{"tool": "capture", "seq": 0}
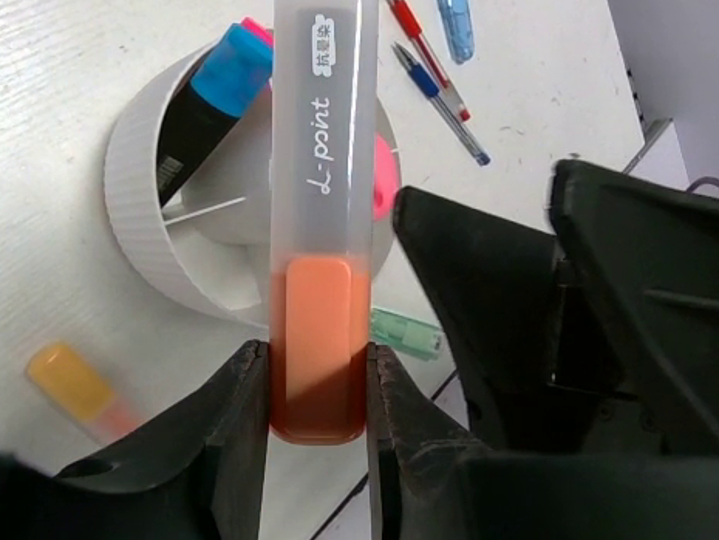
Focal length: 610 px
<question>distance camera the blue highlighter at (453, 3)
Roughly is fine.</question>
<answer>The camera is 495 mm from the blue highlighter at (453, 3).</answer>
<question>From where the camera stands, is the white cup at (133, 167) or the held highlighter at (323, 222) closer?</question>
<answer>The held highlighter is nearer the lens.</answer>
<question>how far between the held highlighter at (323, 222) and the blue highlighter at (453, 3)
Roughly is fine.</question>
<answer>Looks like 421 mm.</answer>
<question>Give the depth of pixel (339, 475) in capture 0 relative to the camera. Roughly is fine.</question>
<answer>The depth is 454 mm.</answer>
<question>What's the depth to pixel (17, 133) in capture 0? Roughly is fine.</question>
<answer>I'd say 305 mm.</answer>
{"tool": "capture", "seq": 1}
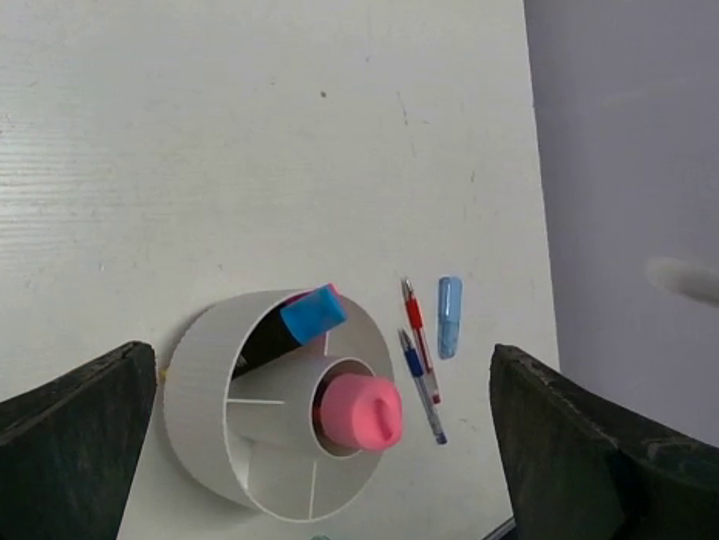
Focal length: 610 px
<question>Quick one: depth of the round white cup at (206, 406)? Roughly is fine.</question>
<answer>Depth: 349 mm.</answer>
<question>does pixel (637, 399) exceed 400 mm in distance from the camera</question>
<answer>yes</answer>
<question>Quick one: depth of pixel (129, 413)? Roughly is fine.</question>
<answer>Roughly 131 mm.</answer>
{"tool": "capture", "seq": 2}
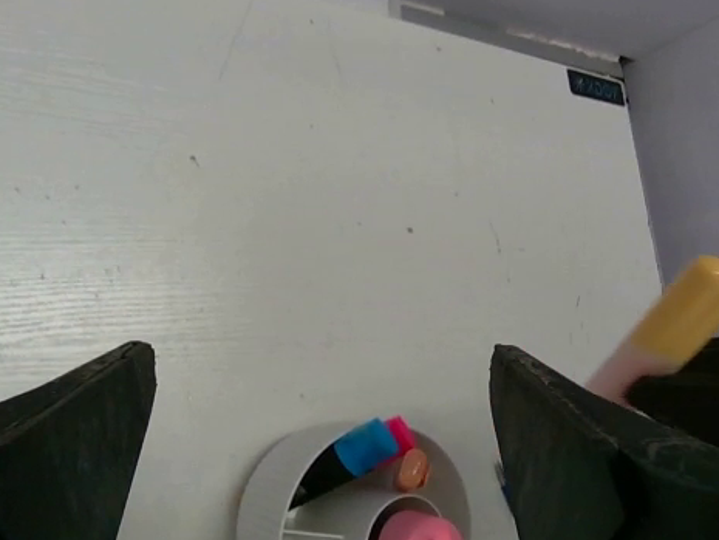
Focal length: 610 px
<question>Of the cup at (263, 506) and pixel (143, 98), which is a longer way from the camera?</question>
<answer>I think pixel (143, 98).</answer>
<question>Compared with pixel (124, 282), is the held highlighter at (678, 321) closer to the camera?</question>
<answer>yes</answer>
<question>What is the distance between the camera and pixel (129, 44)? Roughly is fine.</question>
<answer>It's 454 mm away.</answer>
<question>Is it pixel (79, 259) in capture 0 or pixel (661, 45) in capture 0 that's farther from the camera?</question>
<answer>I'd go with pixel (661, 45) in capture 0.</answer>
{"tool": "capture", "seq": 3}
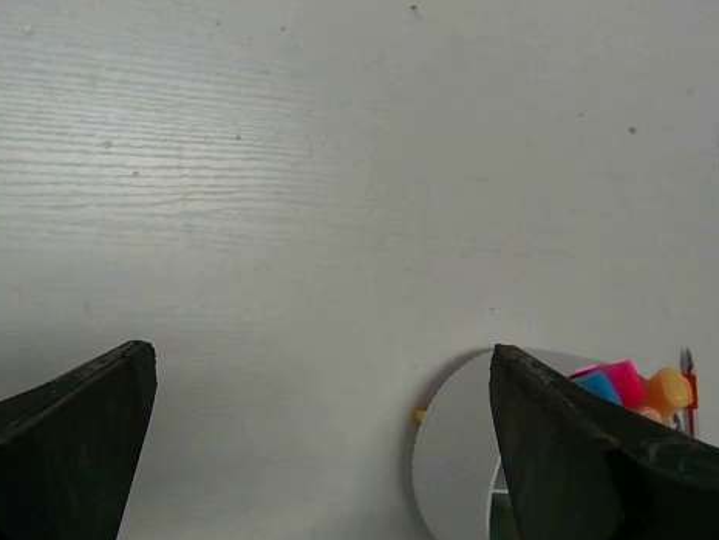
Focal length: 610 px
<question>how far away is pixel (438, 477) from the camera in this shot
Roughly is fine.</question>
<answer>Estimated at 346 mm.</answer>
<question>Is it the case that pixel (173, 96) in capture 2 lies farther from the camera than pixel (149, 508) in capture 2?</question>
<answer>yes</answer>
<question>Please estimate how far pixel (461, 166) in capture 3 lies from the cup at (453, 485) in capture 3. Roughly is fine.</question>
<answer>About 199 mm, straight-line.</answer>
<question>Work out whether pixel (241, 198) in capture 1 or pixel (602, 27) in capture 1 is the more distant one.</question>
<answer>My answer is pixel (602, 27) in capture 1.</answer>
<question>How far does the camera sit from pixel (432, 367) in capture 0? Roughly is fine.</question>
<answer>About 514 mm.</answer>
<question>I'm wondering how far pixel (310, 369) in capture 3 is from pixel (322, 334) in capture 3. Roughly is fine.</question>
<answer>approx 21 mm</answer>
